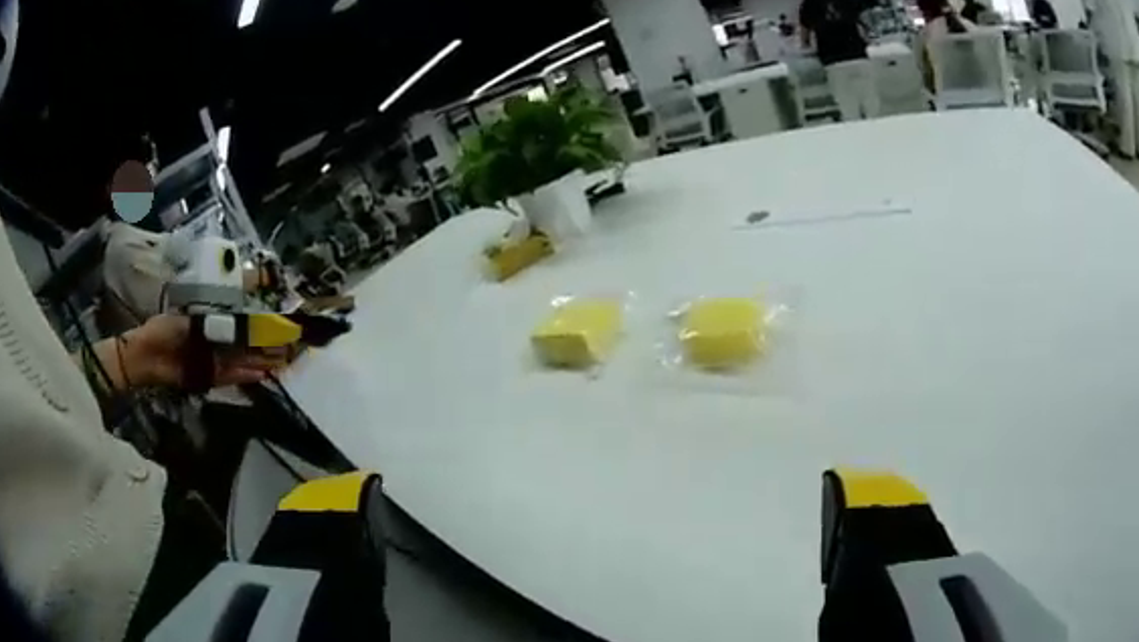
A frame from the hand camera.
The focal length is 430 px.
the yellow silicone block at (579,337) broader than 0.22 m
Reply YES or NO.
NO

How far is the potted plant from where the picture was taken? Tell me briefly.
The potted plant sits about 0.750 m away.

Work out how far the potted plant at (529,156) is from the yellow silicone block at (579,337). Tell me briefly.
Best guess: 0.422 m.

